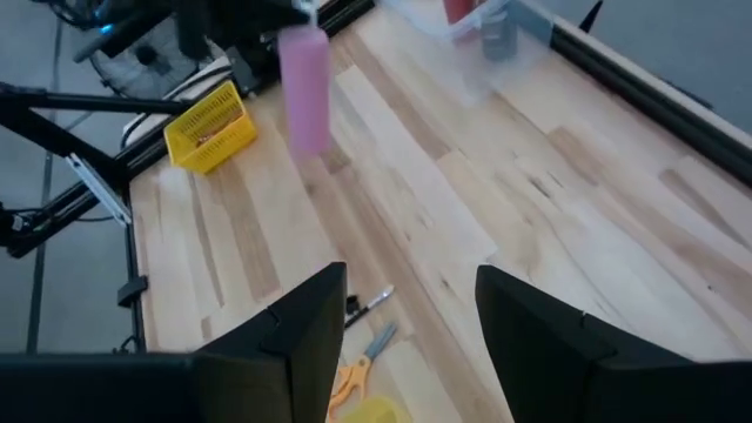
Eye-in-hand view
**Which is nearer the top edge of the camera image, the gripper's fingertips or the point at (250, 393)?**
The gripper's fingertips

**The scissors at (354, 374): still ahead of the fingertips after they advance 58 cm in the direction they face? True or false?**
False

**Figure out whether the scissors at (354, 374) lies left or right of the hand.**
left

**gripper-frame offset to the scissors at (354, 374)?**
3.7 cm left / 26.2 cm down / 24.0 cm forward

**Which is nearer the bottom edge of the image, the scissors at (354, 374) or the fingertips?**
The scissors at (354, 374)

